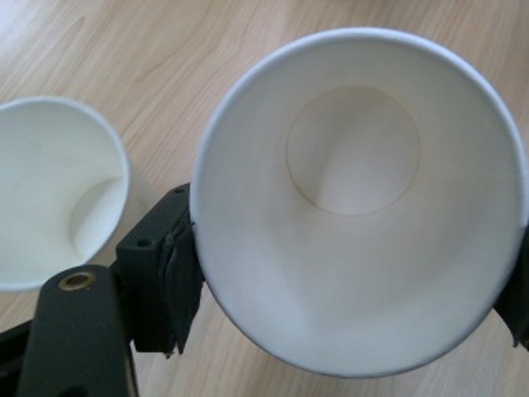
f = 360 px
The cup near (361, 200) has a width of 7.3 centimeters.
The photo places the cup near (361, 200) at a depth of 13.0 centimeters.
